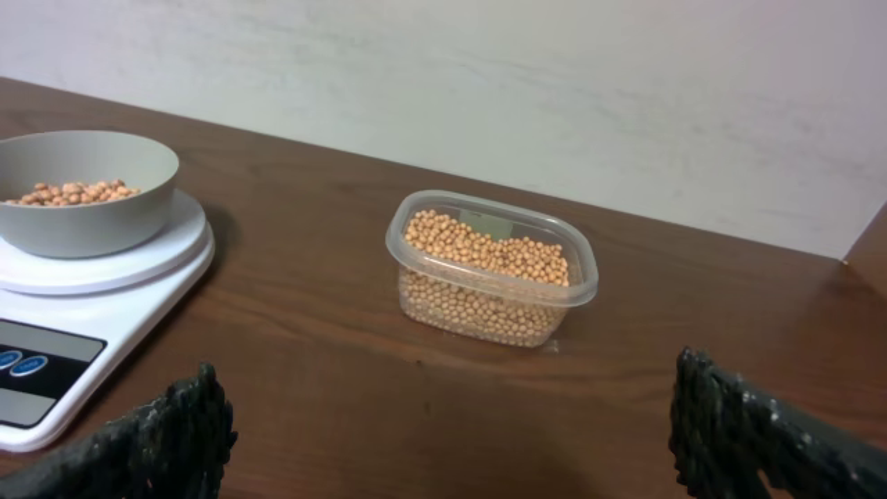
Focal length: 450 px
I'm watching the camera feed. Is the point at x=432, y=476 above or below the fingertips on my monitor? Below.
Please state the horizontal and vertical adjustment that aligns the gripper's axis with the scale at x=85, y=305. Left: 22.5 cm and down: 7.9 cm.
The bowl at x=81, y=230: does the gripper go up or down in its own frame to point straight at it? Down.
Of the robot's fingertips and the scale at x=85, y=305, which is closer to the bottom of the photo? The robot's fingertips.
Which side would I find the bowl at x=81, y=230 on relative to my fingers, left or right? Left.
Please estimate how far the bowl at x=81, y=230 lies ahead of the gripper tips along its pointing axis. 17.8 cm.
